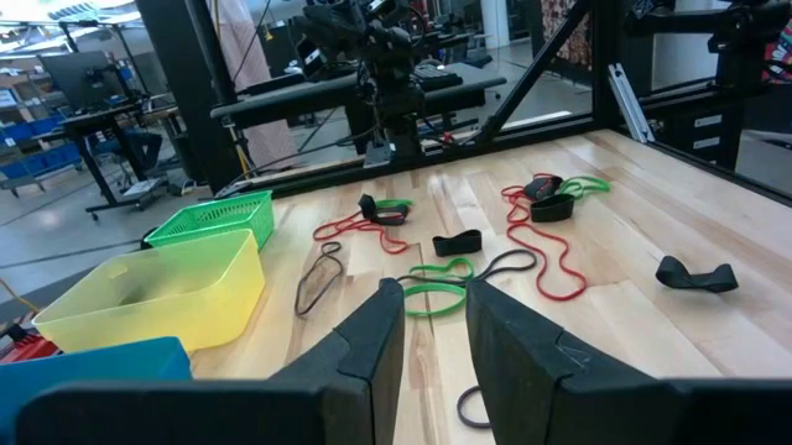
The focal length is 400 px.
<question>keeping the gripper still, which horizontal direction in the frame should the blue bin @ (152,359) go to line up with it?</question>
<answer>right</answer>
<question>Name the horizontal side of the yellow basket @ (188,307), as seen in the picture, where the gripper is.</question>
<answer>right</answer>
<question>Does the gripper overshoot the yellow basket @ (188,307) with its fingertips when it advances 9.6 cm in its pointing direction?</question>
<answer>No.</answer>
<question>If the gripper were moved 10 cm forward, would its fingertips stop short of the blue bin @ (152,359)?</question>
<answer>Yes.</answer>
